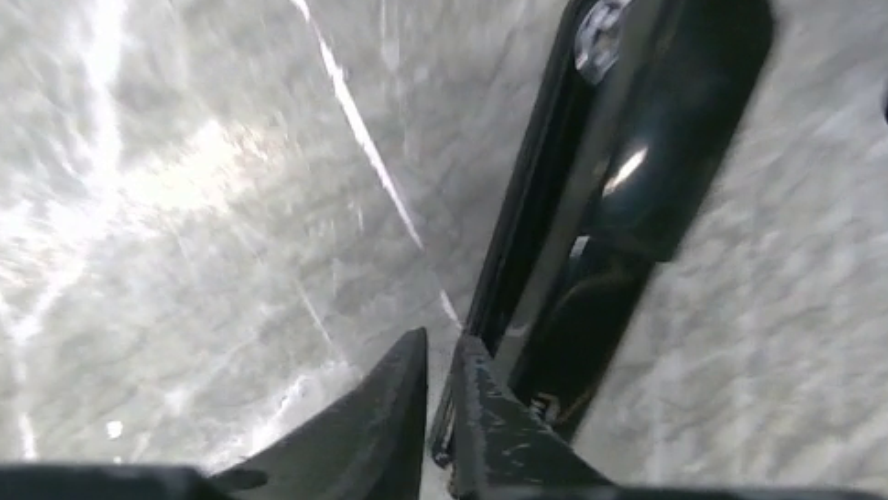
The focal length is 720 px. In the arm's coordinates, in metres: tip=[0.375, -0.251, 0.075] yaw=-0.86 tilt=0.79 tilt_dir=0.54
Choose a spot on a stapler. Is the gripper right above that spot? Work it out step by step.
Stapler: at (628, 169)
Going straight down, the gripper lands at: (415, 300)
Error right in the image ~ 0.039 m
Error up in the image ~ 0.038 m
Image right, in the arm's axes = (cos(yaw), sin(yaw)) = (cos(-0.86), sin(-0.86)) = (0.652, -0.758)
Image up, in the arm's axes = (-sin(yaw), cos(yaw)) = (0.758, 0.652)
Move = error right * image right + error up * image up = 0.039 * (0.652, -0.758) + 0.038 * (0.758, 0.652) = (0.054, -0.005) m
Goal = tip + move = (0.375, -0.251) + (0.054, -0.005) = (0.429, -0.256) m
Distance to move = sqrt(0.054**2 + (-0.005)**2) = 0.054 m
Lined up (within 0.02 m)? 0.054 >= 0.02, so no
